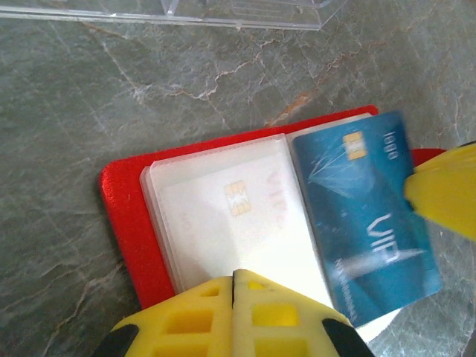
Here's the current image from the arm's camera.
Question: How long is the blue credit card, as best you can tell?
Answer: 8.5 cm

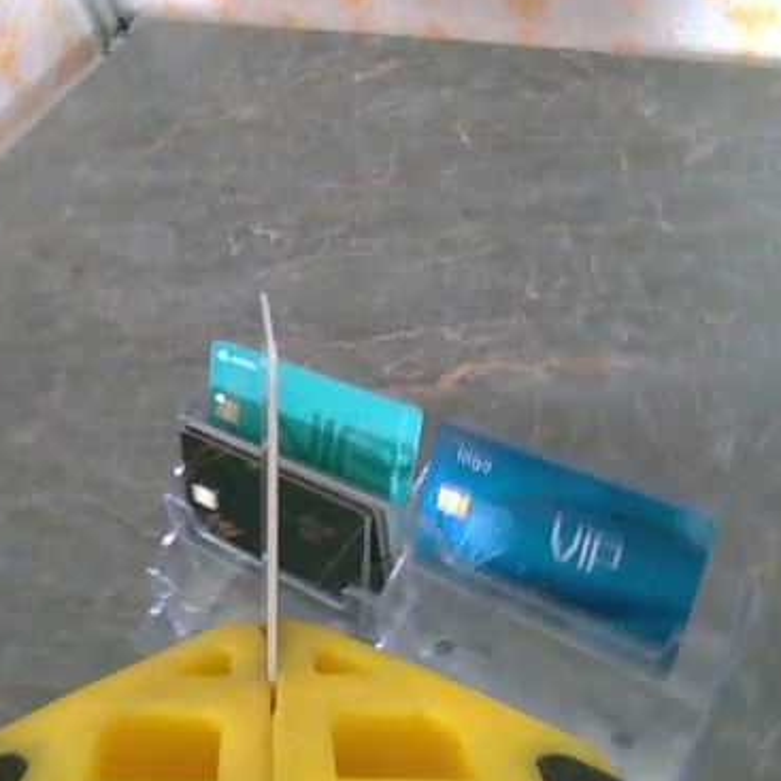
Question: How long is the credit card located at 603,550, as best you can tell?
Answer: 8.4 cm

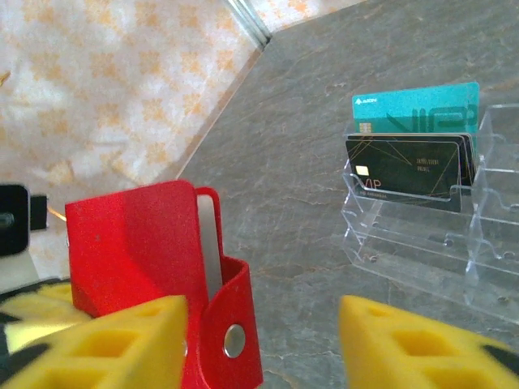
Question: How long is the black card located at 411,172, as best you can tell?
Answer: 8.3 cm

